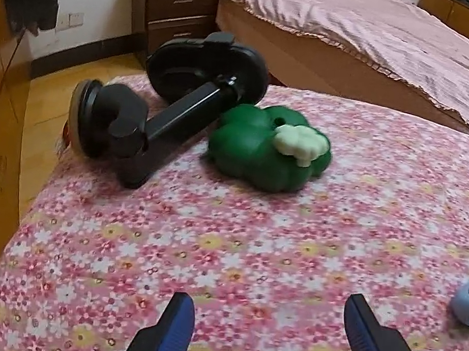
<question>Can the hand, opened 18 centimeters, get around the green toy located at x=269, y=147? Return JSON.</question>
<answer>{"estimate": true}</answer>
